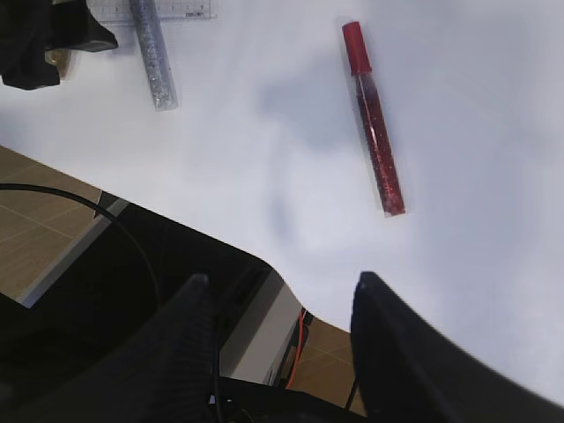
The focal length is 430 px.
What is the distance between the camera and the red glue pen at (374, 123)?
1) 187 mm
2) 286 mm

2

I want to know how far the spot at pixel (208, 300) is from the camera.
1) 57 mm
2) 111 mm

2

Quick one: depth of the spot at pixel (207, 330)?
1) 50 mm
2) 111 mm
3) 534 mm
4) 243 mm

2

